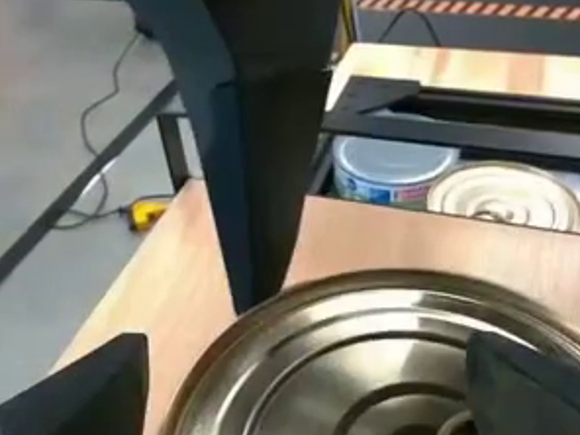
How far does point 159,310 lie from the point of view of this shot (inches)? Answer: It's 7.4 inches away.
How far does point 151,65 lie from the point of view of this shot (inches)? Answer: It's 97.7 inches away.
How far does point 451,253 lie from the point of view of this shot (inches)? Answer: It's 7.6 inches away.
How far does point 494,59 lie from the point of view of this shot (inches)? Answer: It's 22.4 inches away.
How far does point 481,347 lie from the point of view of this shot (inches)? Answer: It's 4.0 inches away.
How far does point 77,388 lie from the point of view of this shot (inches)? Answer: It's 3.1 inches away.
